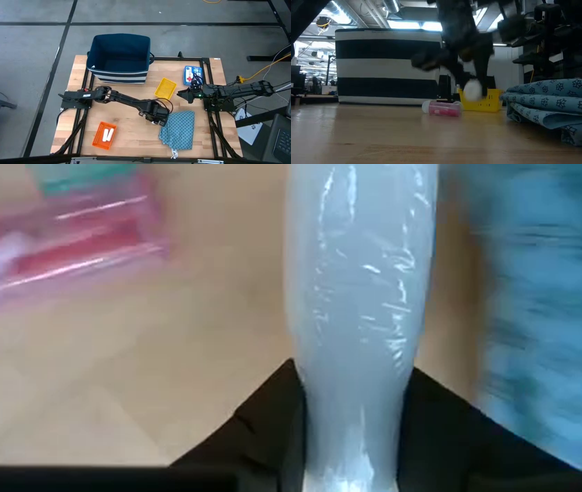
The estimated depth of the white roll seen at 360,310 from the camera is 8 cm.
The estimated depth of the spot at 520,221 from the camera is 12 cm.
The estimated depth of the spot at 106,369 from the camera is 15 cm.
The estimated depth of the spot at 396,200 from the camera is 7 cm.
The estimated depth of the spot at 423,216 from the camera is 7 cm.
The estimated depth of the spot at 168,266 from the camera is 14 cm.
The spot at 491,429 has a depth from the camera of 7 cm.
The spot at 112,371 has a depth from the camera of 15 cm.
